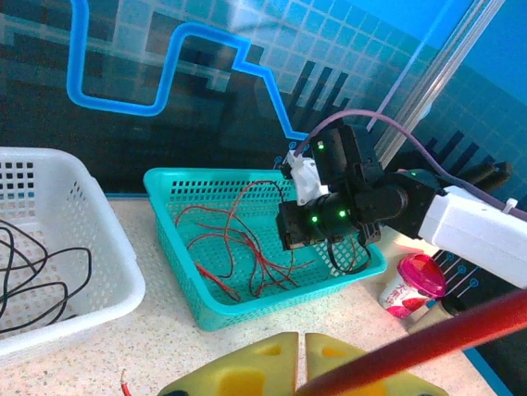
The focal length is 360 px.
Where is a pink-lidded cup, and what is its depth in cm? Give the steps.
Position in the image: (419, 283)
Edges: (378, 302), (439, 268)
Span in the image = sqrt((439 - 378)^2 + (302 - 268)^2) = 70 px
Real span ≈ 13.0 cm
Depth = focal length * real span / span in the image = 360 * 13.0 / 70 = 66.9 cm
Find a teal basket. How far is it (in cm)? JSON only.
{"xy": [176, 189], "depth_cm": 55.9}
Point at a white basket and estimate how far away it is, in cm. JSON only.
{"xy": [52, 199], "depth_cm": 47.2}
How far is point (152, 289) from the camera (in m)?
0.500
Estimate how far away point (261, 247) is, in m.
0.665
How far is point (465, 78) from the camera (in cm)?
74.9
